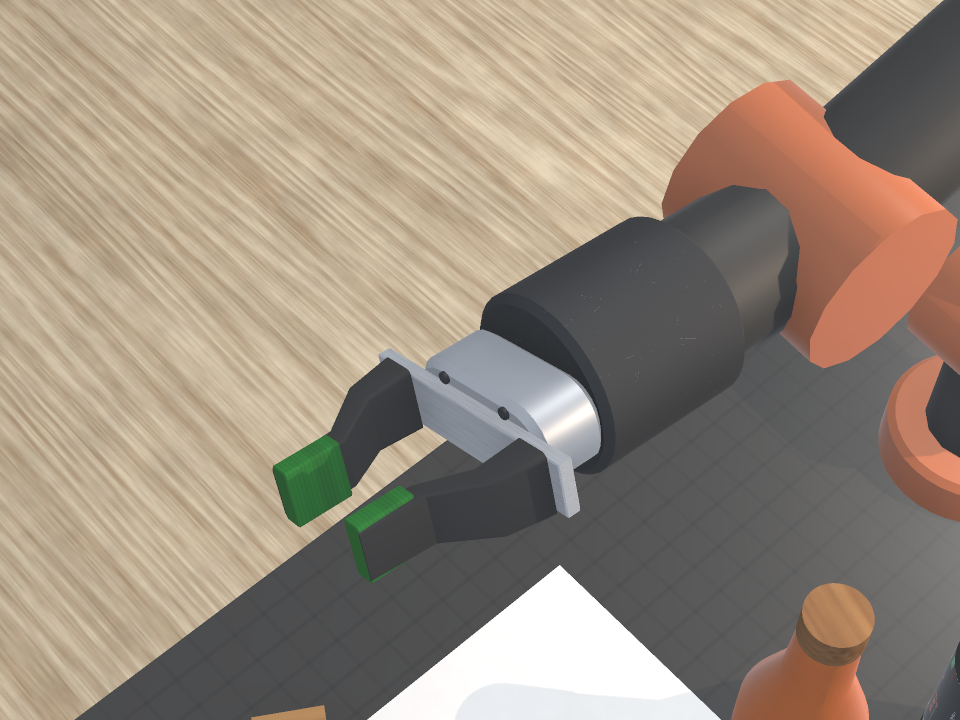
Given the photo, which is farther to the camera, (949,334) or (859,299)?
(949,334)

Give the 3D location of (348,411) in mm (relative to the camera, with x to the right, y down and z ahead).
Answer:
(-47, 18, 635)

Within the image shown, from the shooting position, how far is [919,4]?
2252 mm

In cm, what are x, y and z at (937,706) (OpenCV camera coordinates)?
(22.7, 17.2, 88.7)

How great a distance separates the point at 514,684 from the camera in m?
0.97

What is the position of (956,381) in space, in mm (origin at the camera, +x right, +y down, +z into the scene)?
(262, 12, 982)

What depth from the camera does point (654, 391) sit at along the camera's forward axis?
62.9cm

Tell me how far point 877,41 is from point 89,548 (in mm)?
1141

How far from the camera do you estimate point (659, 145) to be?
210.8 cm

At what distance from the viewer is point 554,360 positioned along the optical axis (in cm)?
62.7

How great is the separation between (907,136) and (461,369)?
19.6 centimetres

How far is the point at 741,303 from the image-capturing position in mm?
655

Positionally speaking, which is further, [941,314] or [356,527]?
[941,314]

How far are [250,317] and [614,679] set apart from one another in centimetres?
105.6

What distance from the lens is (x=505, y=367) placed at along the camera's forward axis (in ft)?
2.06

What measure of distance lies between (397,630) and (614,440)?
0.40m

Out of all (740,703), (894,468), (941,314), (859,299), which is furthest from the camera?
(894,468)

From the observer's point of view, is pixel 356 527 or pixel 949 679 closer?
pixel 356 527

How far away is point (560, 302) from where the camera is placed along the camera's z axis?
2.047 ft

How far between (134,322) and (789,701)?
1.29m

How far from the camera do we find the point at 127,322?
194.9cm

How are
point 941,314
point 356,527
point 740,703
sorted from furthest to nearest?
point 941,314 → point 740,703 → point 356,527

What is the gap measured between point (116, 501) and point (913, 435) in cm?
100.8
